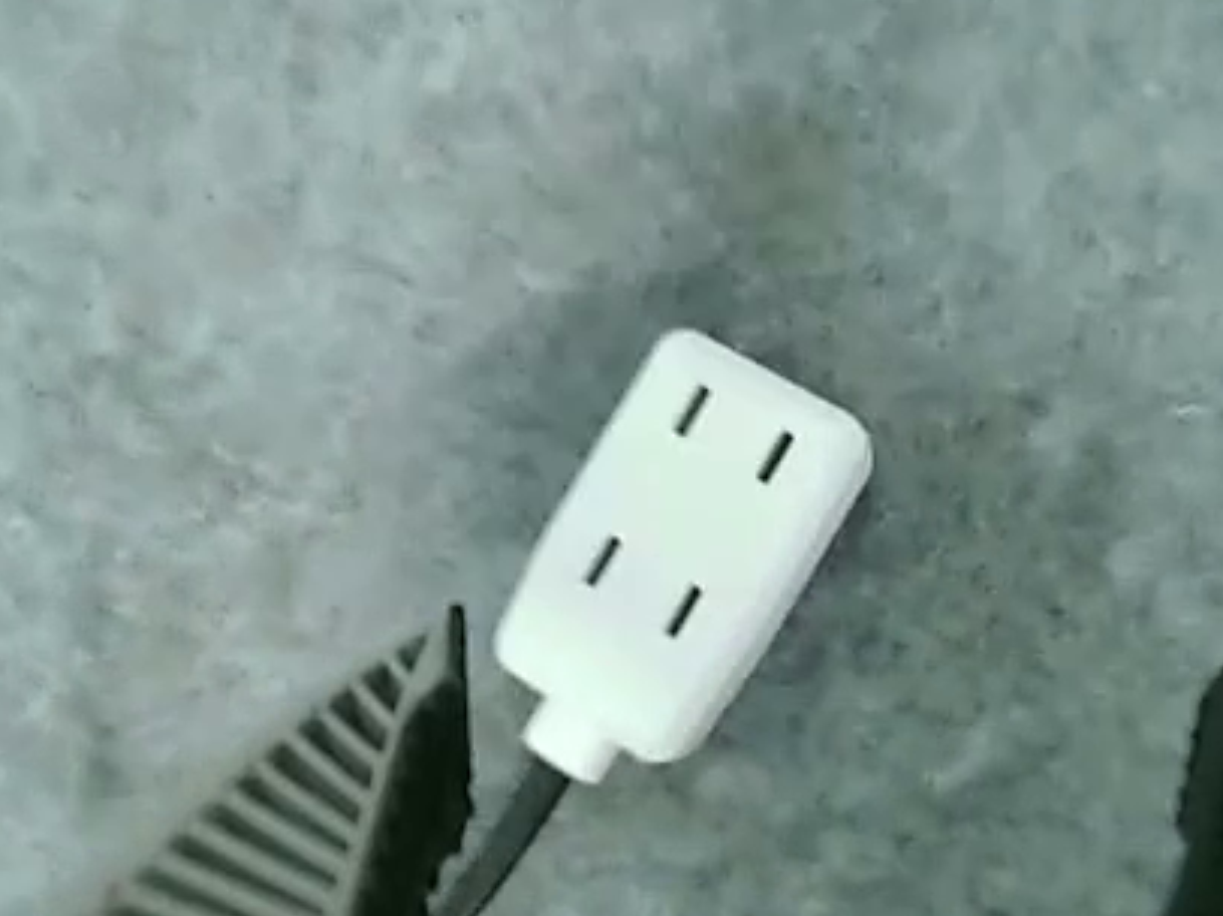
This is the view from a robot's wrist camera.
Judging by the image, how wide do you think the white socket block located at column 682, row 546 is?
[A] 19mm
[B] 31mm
B
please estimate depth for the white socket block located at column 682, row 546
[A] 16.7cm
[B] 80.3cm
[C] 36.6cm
A
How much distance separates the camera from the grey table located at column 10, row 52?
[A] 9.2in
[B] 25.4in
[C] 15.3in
A
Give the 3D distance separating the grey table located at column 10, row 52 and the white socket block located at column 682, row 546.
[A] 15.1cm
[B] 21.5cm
A
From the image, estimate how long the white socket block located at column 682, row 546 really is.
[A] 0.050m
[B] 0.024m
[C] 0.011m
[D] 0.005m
A
